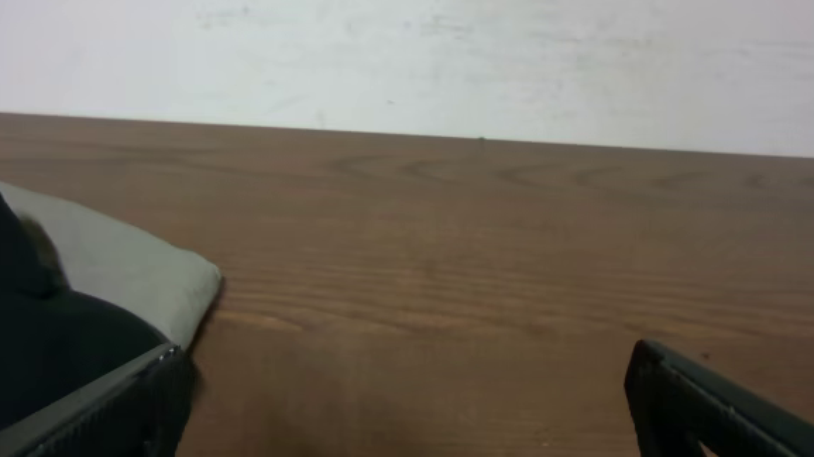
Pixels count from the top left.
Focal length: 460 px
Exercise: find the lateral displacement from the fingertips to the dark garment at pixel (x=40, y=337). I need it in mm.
left 154 mm

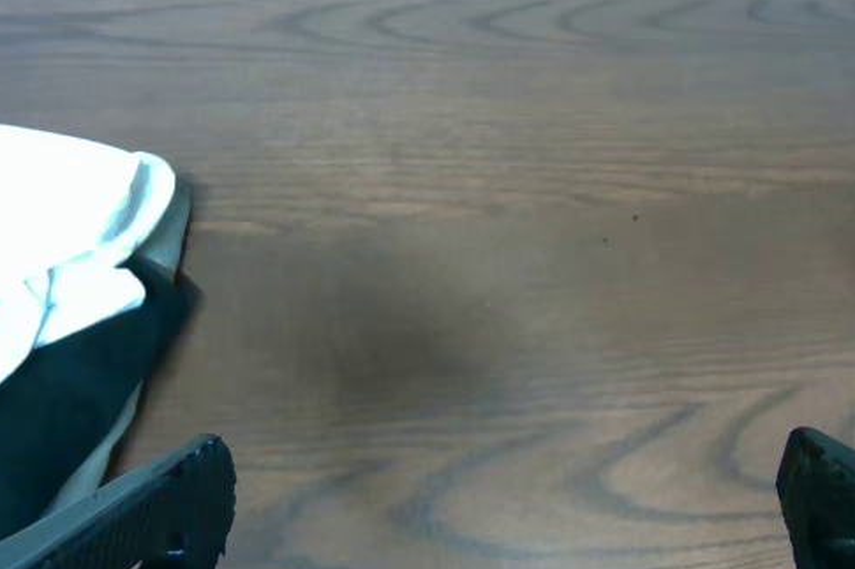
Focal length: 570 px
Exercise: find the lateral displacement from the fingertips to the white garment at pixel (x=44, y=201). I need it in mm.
left 245 mm

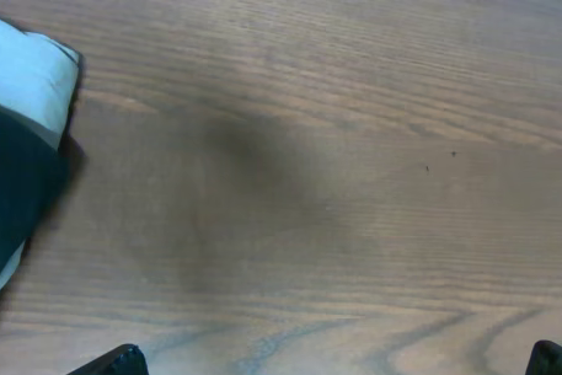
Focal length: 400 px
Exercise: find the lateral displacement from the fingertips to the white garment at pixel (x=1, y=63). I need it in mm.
left 229 mm

